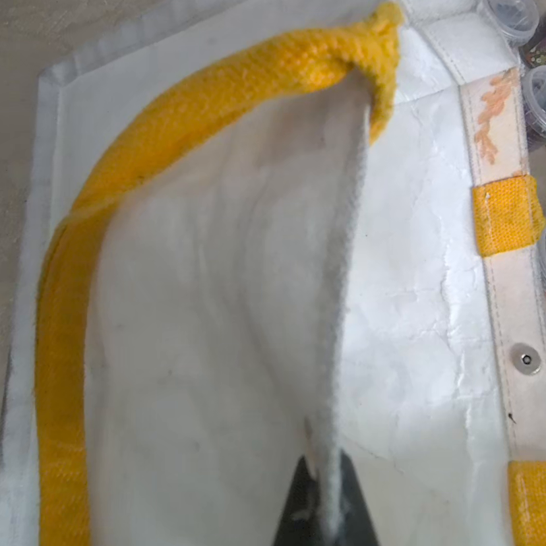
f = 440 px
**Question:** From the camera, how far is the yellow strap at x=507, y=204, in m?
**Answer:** 0.252 m

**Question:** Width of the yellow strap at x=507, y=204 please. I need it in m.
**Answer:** 0.037 m

